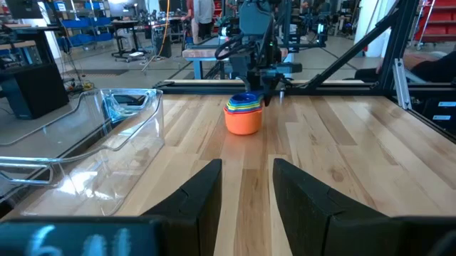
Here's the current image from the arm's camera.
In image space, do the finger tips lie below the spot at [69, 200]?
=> no
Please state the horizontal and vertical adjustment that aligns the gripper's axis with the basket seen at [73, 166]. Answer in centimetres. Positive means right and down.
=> -19.0, 7.4
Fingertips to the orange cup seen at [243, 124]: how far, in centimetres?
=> 38.2
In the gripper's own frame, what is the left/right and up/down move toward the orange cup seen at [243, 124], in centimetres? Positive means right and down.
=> 1.7, 10.0
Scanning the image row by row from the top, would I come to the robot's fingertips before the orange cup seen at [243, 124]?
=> no
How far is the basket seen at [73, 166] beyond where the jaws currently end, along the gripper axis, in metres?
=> 0.137
